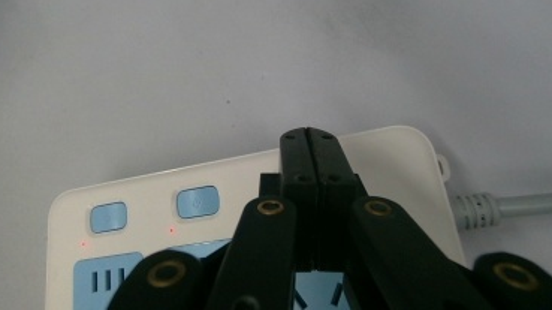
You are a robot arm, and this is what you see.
If this photo were printed on thin paper and viewed from the back against a light, which side would the power strip be on, left or right?
right

Going by the picture, should the power strip be shifted left or right to make it less off-centre?
right

